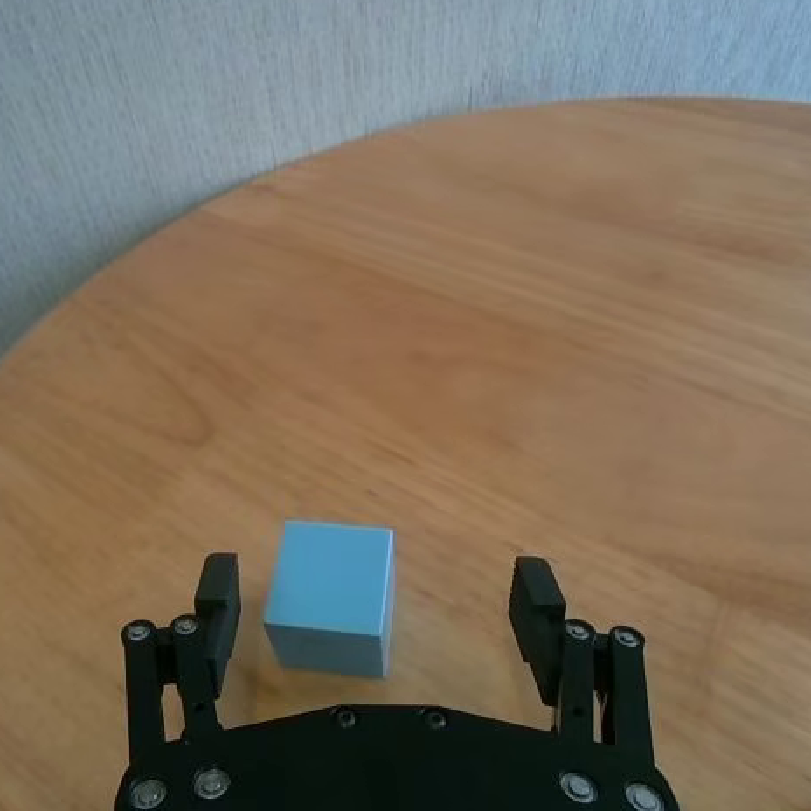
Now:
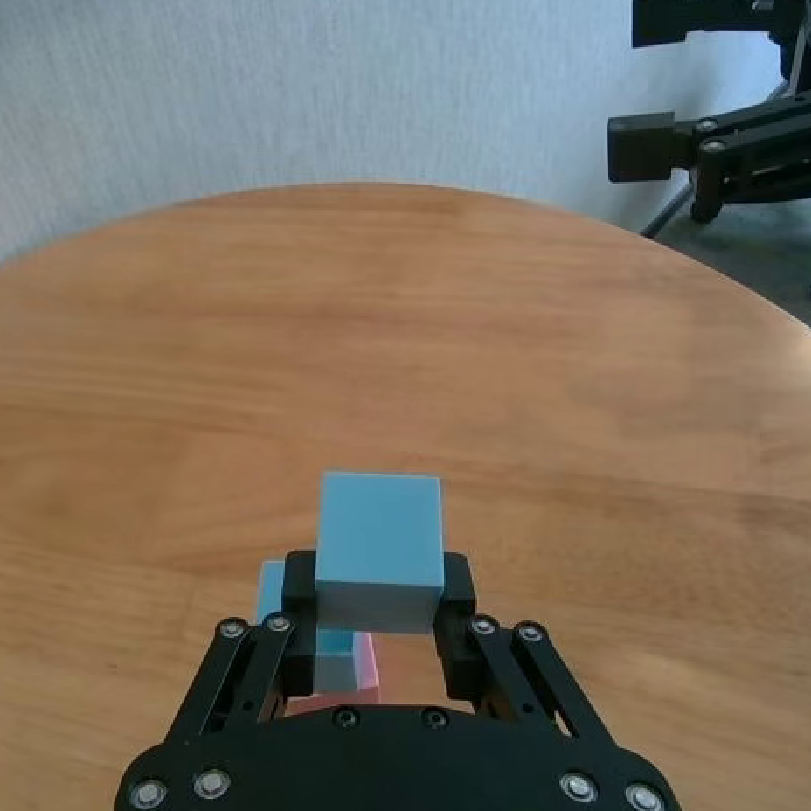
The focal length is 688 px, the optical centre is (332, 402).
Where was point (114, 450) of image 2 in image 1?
[574, 383]
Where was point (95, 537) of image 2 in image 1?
[557, 493]
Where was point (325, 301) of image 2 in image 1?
out of view
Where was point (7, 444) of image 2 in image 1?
[429, 337]
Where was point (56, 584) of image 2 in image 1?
[506, 541]
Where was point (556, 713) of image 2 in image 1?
on the gripper
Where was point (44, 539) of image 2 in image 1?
[485, 473]
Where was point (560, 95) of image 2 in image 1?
out of view
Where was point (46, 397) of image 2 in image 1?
[475, 292]
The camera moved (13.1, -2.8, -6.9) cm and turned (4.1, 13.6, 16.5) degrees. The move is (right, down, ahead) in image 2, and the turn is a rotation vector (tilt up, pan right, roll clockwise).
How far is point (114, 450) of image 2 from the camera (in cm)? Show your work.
Same point in image 1: (574, 383)
Lens distortion: small
Corrected for the turn = (574, 383) rotated by (-4.1, -13.6, -16.5) degrees = (396, 390)
Shift in x = 396 − 114 = 282 px
Pixels from centre = 396 − 332 = 64 px
Depth = (focal length × move right − pixels from centre × move ahead) ÷ shift = (688 × 13.1 − 64 × (-6.9)) ÷ 282 = (9012.8 − (-441.6)) ÷ 282 = 9454.4 ÷ 282 = 33.5 cm
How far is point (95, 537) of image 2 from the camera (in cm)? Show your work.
Same point in image 1: (557, 493)
Lens distortion: small
Corrected for the turn = (557, 493) rotated by (-4.1, -13.6, -16.5) degrees = (412, 495)
Shift in x = 412 − 95 = 317 px
Pixels from centre = 412 − 332 = 80 px
Depth = (focal length × move right − pixels from centre × move ahead) ÷ shift = (688 × 13.1 − 80 × (-6.9)) ÷ 317 = (9012.8 − (-552)) ÷ 317 = 9564.8 ÷ 317 = 30.2 cm
